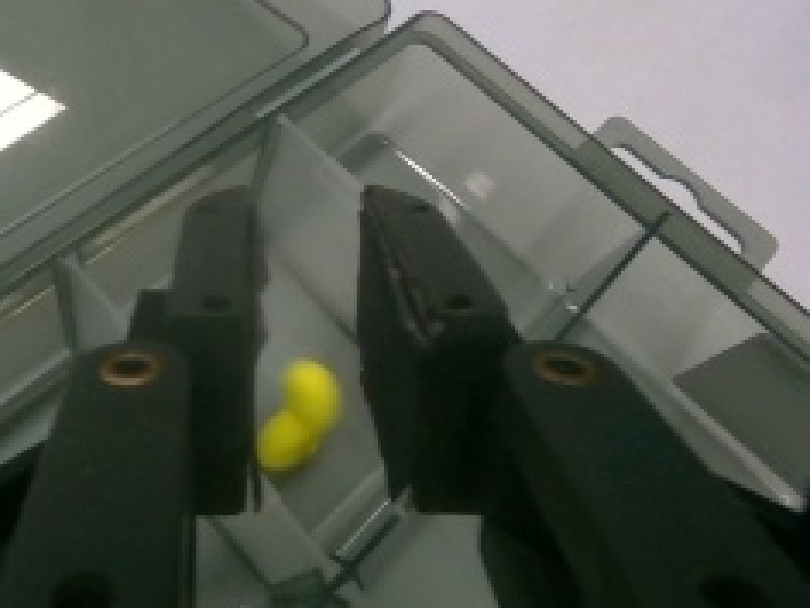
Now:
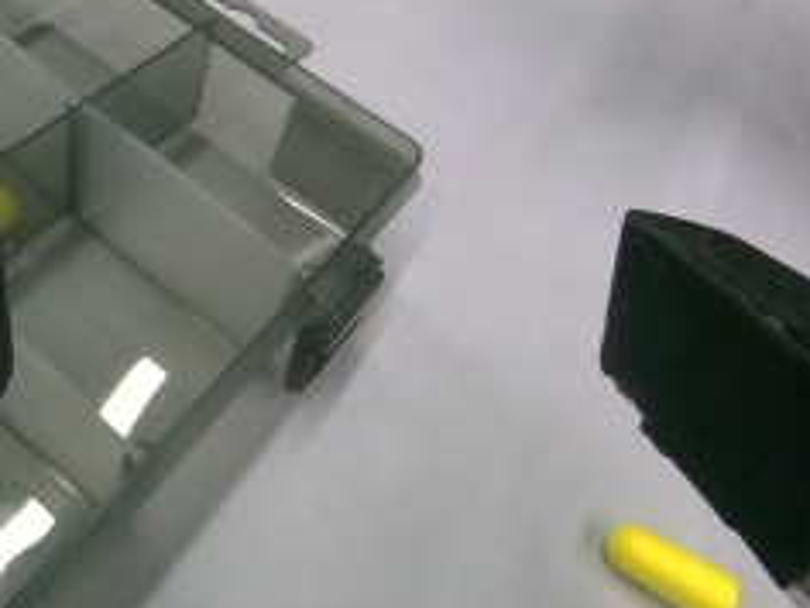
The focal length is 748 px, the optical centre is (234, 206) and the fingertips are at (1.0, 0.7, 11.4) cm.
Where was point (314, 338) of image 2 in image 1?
out of view
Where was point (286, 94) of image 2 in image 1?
[751, 320]
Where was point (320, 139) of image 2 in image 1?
[791, 383]
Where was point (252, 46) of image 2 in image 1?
[705, 246]
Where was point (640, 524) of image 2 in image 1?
out of view
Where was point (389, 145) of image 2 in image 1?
out of view
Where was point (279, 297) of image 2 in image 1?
out of view
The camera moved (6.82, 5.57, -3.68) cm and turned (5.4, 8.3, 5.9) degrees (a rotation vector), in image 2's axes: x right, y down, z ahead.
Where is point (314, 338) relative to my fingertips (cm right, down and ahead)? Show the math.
Same point in image 1: out of view, so can't triangulate
Depth ≈ 15.6 cm
Right of the camera = (x - centre x) × depth / focal length = (314 - 234) × 15.6 / 748 = 1.7 cm
Down from the camera = (y - centre y) × depth / focal length = (338 - 206) × 15.6 / 748 = 2.8 cm
Offset = (right, down, depth) - fingertips = (1.7, 2.8, 15.6) - (1.0, 0.7, 11.4) = (0.7, 2.1, 4.2) cm
Would closing now pinch that exact spot? no
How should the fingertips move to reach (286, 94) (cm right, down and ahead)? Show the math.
Same point in image 1: (751, 320)
Lens distortion: small
With the camera's turn undone = (751, 320) rotated by (-5.4, -8.3, -5.9) degrees = (622, 335)
Parallax in x = 622 - 286 = 336 px
Pixels from centre = 622 - 234 = 388 px
Depth = (focal length × move right - pixels from centre × move ahead) / parallax = (748 × 6.82 - 388 × (-3.68)) / 336 = (5101.36 - (-1427.84)) / 336 = 6529.2 / 336 = 19.4 cm
Right of the camera = (x - centre x) × depth / focal length = (286 - 234) × 19.4 / 748 = 1.3 cm
Down from the camera = (y - centre y) × depth / focal length = (94 - 206) × 19.4 / 748 = -2.9 cm
Offset = (right, down, depth) - fingertips = (1.3, -2.9, 19.4) - (1.0, 0.7, 11.4) = (0.3, -3.6, 8.0) cm
Would closing now pinch that exact spot? no
